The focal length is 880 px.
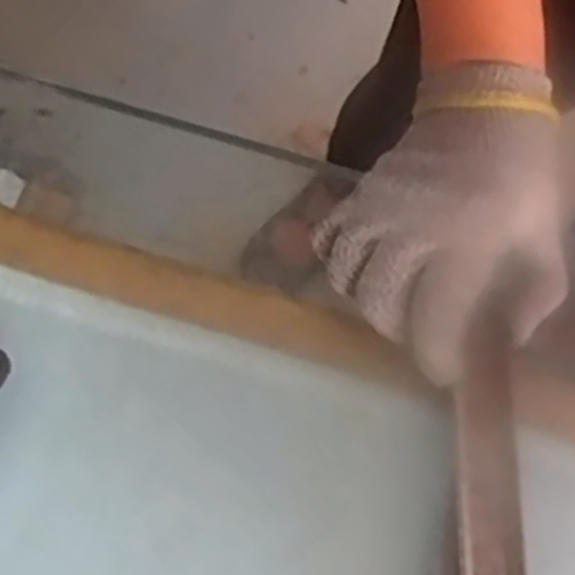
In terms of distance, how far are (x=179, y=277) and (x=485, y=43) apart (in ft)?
0.600

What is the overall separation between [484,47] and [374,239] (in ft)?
0.340

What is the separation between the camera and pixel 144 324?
0.427 m

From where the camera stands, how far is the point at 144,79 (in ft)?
4.357

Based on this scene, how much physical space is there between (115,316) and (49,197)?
0.881 m

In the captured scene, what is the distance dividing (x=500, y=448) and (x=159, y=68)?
3.487 feet

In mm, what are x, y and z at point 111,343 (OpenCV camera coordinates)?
(-85, 26, 424)

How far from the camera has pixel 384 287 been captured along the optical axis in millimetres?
367

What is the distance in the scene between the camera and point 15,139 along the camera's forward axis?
4.174 ft

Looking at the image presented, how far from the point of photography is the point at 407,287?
1.204ft

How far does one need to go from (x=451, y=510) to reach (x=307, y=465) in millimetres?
66

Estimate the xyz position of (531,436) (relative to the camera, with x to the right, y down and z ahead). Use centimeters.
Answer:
(10.9, 6.6, 39.8)

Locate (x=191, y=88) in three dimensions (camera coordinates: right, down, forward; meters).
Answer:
(-0.146, -0.306, 1.321)

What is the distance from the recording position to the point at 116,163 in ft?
4.207

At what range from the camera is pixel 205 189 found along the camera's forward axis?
1.272 m

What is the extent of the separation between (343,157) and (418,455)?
2.086ft

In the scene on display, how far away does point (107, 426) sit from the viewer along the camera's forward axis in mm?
413

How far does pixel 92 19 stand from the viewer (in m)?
1.351
